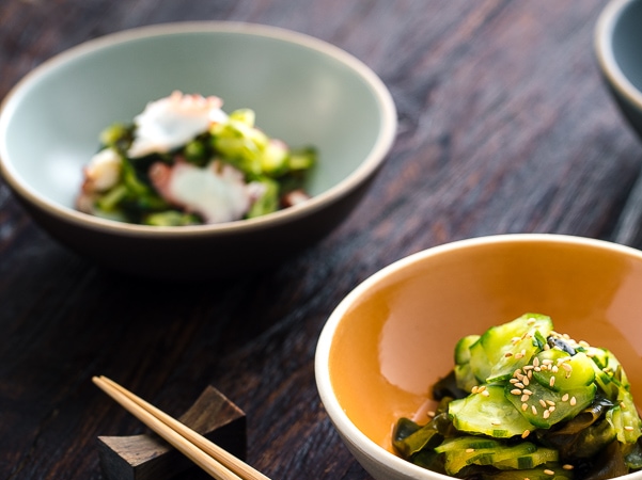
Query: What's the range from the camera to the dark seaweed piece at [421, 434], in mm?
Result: 436 mm.
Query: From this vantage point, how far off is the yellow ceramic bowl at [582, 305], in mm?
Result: 484 mm.
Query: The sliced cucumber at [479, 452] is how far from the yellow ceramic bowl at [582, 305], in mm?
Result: 89 mm.
